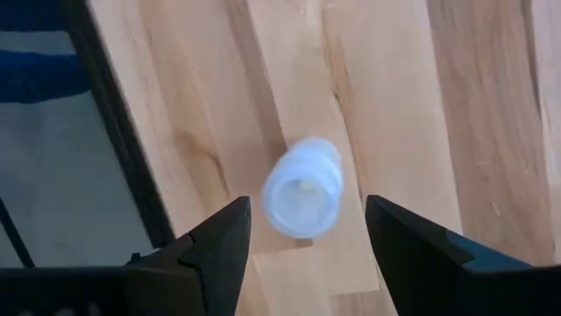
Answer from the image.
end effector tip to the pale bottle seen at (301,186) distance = 2.5 cm.
